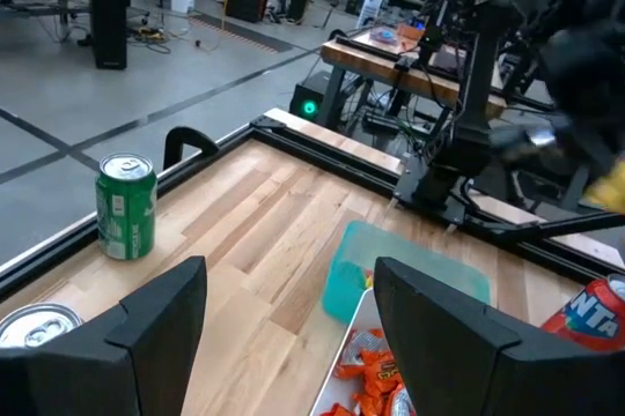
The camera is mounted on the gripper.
With only the camera's flash lighting them and equally reflective surfaces, which should I tell someone will look dimmer, the green can @ (127, 180) or the silver soda can @ (41, 321)?
Answer:
the green can
Suppose you tipped the photo onto its side so its top edge faced right. Which of the green can @ (127, 180) or the silver soda can @ (41, 321) would sit nearer the right edge?
Answer:
the green can
If the green can @ (127, 180) were put where the silver soda can @ (41, 321) is and the silver soda can @ (41, 321) where the green can @ (127, 180) is, would the silver soda can @ (41, 321) be moving toward the camera?
Answer:
no
